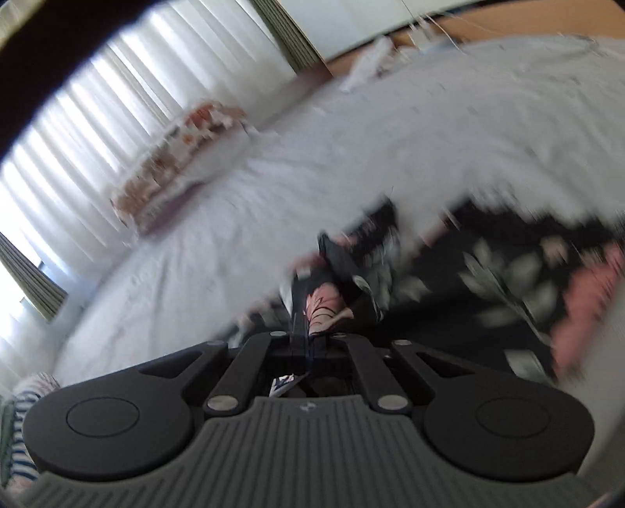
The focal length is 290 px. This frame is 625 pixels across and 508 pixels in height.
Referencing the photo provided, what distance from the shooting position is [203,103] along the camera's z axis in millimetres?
1034

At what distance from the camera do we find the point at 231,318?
36.7cm

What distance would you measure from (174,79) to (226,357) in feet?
5.56

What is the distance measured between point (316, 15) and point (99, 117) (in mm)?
1251

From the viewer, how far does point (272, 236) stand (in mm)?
474

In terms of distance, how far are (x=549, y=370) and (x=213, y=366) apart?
0.17 m

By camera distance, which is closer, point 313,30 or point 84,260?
point 313,30

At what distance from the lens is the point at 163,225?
3.588 ft

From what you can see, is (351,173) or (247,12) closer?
(351,173)

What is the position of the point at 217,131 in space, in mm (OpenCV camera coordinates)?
(-380, -478, 1068)

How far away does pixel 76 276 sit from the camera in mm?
1369

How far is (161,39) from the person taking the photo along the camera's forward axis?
45.10 inches

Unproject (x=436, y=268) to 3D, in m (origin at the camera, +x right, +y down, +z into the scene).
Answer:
(0.102, 0.015, 0.223)

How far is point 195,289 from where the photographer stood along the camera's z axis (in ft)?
1.66

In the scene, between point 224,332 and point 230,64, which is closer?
point 224,332

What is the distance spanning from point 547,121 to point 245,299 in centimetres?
45.5

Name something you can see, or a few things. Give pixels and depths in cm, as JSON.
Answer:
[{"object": "pants", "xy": [508, 281], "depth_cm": 17.2}]

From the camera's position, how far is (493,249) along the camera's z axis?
0.20 metres
